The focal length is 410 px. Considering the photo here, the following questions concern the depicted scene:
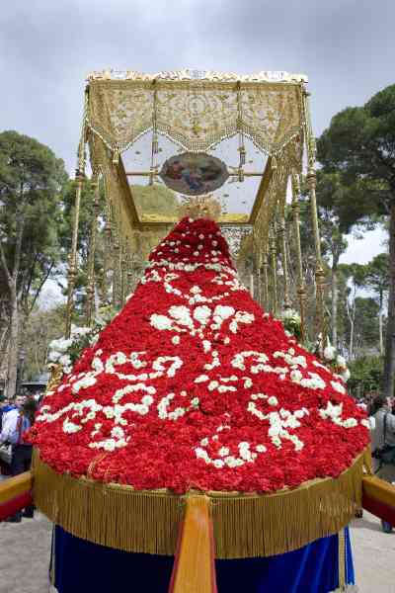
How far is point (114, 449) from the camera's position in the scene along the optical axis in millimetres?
2020

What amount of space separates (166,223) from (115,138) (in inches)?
168

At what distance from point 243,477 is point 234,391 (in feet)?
1.90

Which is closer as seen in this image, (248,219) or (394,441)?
(394,441)

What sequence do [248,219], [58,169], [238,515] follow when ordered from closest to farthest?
[238,515], [248,219], [58,169]

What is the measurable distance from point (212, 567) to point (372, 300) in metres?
48.4

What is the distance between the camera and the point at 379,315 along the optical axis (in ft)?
140

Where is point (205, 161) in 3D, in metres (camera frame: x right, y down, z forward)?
(0.15, -2.45, 7.54)

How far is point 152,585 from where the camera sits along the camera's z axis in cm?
209

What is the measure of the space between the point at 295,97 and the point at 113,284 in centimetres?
580

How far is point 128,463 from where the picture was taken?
6.20ft

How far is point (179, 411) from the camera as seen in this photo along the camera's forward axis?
7.30ft

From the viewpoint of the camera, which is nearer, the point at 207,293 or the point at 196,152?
the point at 207,293

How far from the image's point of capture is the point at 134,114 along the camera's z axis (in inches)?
245

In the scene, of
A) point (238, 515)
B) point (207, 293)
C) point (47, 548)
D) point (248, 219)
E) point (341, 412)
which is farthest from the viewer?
point (248, 219)

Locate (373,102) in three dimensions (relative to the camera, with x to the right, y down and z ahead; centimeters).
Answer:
(612, -674, 1441)

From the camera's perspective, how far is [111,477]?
1.83m

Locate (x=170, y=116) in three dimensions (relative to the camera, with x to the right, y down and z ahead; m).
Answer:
(-0.41, -2.74, 6.31)

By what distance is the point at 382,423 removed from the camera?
5.92m

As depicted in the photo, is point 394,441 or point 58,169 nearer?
point 394,441

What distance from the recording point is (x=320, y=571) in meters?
2.47

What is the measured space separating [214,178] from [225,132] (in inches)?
67.6

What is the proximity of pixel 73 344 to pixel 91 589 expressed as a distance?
2.67 meters
